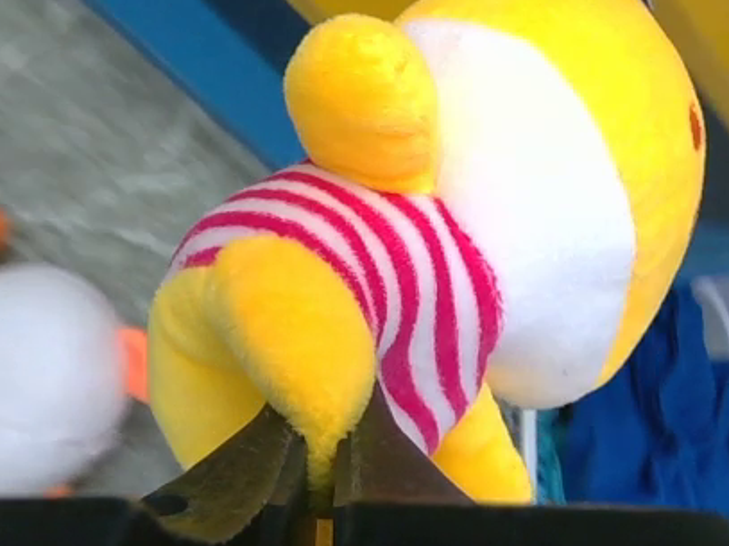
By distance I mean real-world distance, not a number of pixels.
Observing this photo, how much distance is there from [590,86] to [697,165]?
0.145ft

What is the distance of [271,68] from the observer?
45.7 cm

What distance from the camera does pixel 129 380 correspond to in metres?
0.323

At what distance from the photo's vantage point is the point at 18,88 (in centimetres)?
38.1

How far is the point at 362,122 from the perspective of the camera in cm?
13.6

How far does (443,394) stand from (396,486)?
79mm

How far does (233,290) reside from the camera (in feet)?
0.397

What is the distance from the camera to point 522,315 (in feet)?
0.541

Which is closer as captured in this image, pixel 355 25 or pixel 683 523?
pixel 683 523

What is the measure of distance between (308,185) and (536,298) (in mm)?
59

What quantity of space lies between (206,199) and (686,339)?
32.0 cm

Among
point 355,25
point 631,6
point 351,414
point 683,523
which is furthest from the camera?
point 631,6

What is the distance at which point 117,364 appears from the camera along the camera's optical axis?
316 mm

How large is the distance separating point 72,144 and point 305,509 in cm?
36.8

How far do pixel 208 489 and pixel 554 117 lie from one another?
113 millimetres

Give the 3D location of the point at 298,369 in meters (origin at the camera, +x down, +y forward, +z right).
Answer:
(0.015, 0.109, -0.010)

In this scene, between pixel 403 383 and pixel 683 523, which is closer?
pixel 683 523

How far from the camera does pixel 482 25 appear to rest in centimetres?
15.9

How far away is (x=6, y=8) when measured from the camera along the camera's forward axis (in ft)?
1.258

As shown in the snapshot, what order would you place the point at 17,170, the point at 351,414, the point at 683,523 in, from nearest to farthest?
1. the point at 683,523
2. the point at 351,414
3. the point at 17,170

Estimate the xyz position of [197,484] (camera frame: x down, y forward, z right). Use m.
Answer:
(0.024, 0.080, -0.019)

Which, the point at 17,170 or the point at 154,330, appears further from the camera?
the point at 17,170

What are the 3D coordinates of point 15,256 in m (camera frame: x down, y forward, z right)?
(-0.008, 0.367, -0.184)
